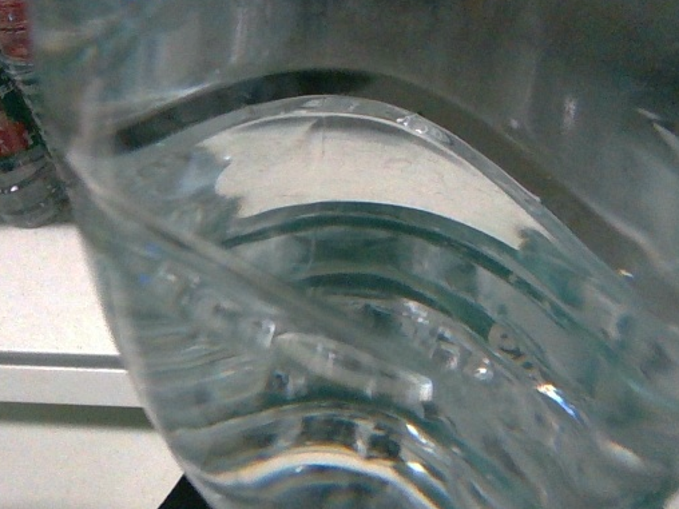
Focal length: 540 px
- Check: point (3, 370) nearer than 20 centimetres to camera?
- no
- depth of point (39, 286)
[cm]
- ~34.8 centimetres
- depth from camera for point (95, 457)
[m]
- ~0.517 metres
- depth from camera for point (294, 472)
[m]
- ~0.088 metres
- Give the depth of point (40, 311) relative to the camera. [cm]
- ~33.4 centimetres
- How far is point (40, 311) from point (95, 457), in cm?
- ~25.1 centimetres
